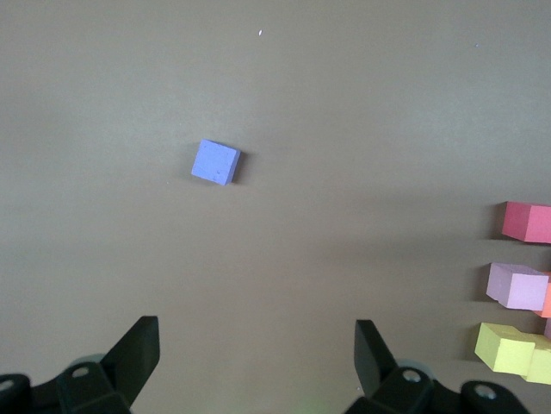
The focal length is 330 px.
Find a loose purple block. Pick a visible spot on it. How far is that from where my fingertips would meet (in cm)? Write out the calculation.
Where the fingertips would meet: pixel (257, 337), depth ≈ 16.4 cm
Loose purple block: pixel (215, 161), depth ≈ 53.6 cm
Forward = object depth - fingertip depth = 53.6 - 16.4 = 37.2 cm
Right of the fingertips ≈ -9.0 cm
Down from the fingertips ≈ -14.1 cm
Distance = sqrt(forward^2 + right^2 + down^2) = sqrt(37.2^2 + (-9.0)^2 + (-14.1)^2) = 40.8 cm
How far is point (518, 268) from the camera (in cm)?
58.4
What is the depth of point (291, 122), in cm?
58.1
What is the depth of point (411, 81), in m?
0.563
